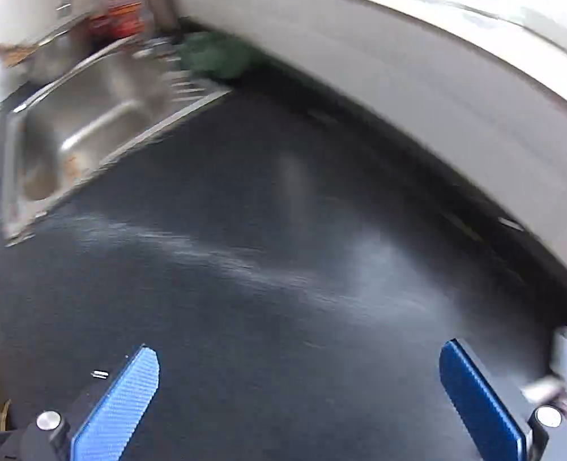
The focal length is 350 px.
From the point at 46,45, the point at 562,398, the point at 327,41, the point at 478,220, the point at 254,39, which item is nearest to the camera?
the point at 562,398

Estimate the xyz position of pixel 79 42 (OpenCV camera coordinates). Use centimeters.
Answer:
(-48.3, -44.8, 62.4)

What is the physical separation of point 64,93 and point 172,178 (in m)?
0.473

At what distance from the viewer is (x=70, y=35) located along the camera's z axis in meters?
0.593

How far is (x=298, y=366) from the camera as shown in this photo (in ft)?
0.811

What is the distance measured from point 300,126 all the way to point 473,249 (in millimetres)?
231

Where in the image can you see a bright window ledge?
(469, 20)

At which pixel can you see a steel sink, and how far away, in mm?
[84, 128], 470 mm

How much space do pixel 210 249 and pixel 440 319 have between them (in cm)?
20.8

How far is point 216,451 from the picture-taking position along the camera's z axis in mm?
216

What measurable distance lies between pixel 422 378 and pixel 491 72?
0.246m

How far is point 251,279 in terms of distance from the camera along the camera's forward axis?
0.955ft

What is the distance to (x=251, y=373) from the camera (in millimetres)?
248

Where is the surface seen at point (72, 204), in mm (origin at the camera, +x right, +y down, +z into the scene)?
(-261, -35, 371)

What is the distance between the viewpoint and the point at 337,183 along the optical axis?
13.23 inches

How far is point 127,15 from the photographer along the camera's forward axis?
2.047ft

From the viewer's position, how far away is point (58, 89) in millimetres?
583

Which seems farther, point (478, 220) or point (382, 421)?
point (478, 220)

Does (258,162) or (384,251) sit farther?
(258,162)
